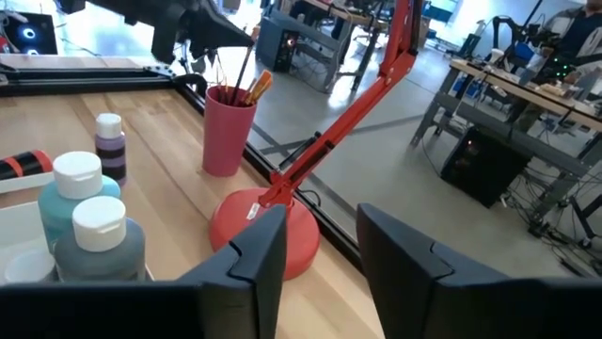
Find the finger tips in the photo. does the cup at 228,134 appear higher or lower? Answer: higher
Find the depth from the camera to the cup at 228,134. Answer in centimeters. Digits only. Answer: 44.9
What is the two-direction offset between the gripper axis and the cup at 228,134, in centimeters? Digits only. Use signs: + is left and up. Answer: (11.6, -5.8)
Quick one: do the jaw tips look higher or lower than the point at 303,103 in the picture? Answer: lower
